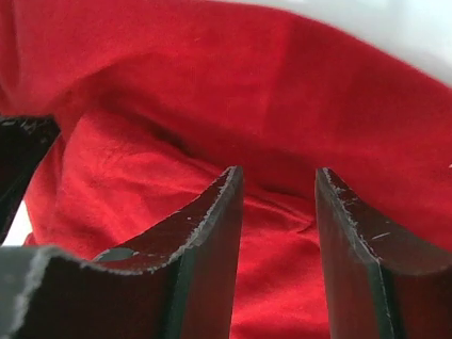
In this picture, how far from the camera is the red cloth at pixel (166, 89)?
(a) 36 centimeters (b) 17 centimeters
=> b
Sideways distance, fingertips to the red cloth?
(a) 5 centimeters to the left (b) 5 centimeters to the right
=> a
